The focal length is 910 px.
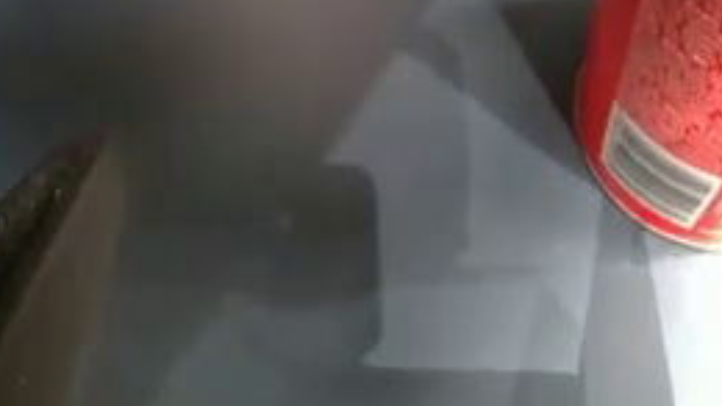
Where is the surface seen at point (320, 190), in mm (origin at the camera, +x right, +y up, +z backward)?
(-9, 3, -220)

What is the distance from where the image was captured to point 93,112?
234 mm

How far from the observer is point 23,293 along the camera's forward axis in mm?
94

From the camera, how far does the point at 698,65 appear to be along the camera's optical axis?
134mm

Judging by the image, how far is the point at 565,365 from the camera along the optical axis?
20.1 centimetres

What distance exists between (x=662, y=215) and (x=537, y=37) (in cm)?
5.8

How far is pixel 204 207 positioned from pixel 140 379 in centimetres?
4.3

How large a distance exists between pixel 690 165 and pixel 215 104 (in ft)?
0.39

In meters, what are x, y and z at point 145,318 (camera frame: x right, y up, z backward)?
(-0.050, -0.027, -0.216)

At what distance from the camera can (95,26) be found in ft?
0.79

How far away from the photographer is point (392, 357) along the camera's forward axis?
0.676 ft

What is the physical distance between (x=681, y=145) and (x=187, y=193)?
119mm

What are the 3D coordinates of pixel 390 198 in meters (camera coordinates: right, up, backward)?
(0.007, 0.001, -0.217)

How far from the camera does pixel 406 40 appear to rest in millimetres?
229

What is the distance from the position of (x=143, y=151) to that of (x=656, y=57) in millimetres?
133

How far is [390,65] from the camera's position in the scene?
8.95 inches

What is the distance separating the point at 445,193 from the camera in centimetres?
21.6

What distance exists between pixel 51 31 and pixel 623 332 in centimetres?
16.3
